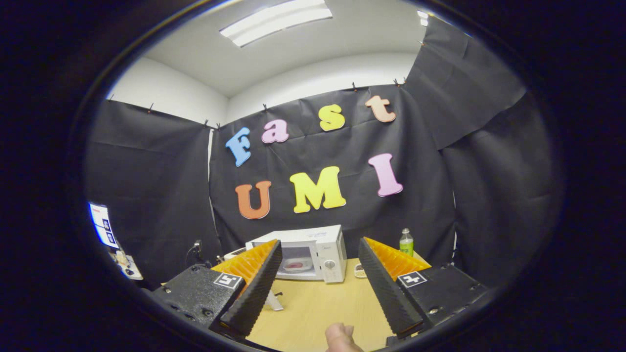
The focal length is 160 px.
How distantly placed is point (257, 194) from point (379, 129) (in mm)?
1048

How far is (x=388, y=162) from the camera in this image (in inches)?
37.22

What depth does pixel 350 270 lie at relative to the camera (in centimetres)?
62.8

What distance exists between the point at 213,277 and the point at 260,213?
108.7 centimetres

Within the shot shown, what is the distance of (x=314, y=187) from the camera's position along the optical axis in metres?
1.050

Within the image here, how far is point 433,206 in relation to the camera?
0.795m

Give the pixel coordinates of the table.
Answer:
(313, 308)

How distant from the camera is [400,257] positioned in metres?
0.096

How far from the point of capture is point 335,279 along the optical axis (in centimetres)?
50.9

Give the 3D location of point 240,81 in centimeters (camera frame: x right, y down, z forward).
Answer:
(-112.2, -166.6, 173.7)

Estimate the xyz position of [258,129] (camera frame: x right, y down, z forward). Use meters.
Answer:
(-0.485, -0.488, 1.233)

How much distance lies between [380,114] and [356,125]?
0.749 ft

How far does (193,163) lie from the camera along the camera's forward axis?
3.414 ft

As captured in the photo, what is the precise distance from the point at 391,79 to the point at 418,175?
104.6 centimetres

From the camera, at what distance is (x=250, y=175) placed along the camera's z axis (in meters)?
1.147

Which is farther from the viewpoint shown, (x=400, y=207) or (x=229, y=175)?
(x=229, y=175)

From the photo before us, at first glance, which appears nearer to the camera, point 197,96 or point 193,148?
point 193,148

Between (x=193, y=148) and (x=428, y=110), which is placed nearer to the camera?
(x=428, y=110)
